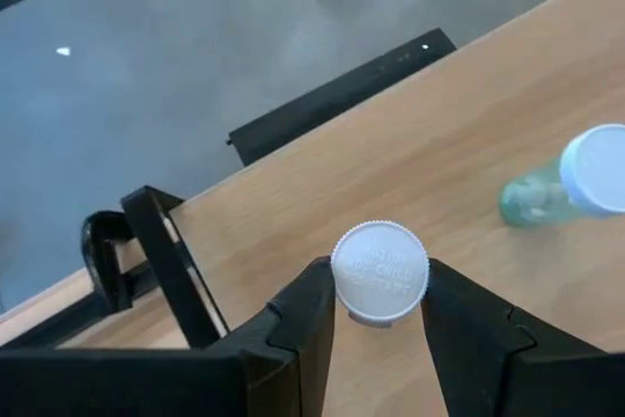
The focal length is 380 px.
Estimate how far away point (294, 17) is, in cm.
122.3
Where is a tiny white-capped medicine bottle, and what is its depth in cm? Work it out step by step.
Position in the image: (377, 271)
Opposite edges: (353, 227), (406, 314)
Apparent size = √((406 - 353)² + (314 - 227)²) = 102 px
Real size ≈ 2.7 cm
Depth = focal length × real size / apparent size = 380 × 2.7 / 102 = 10.1 cm
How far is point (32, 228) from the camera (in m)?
1.152
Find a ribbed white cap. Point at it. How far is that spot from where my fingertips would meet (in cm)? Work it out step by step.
Where the fingertips would meet: at (384, 277), depth ≈ 11.0 cm
Ribbed white cap: at (359, 305), depth ≈ 9.8 cm
Ahead = object depth - fingertip depth = 9.8 - 11.0 = -1.2 cm
Right of the fingertips ≈ -0.8 cm
Down from the fingertips ≈ 0.5 cm
Straight-line distance = √(ahead² + right² + down²) = √((-1.2)² + (-0.8)² + 0.5²) = 1.5 cm
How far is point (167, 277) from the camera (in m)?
0.133
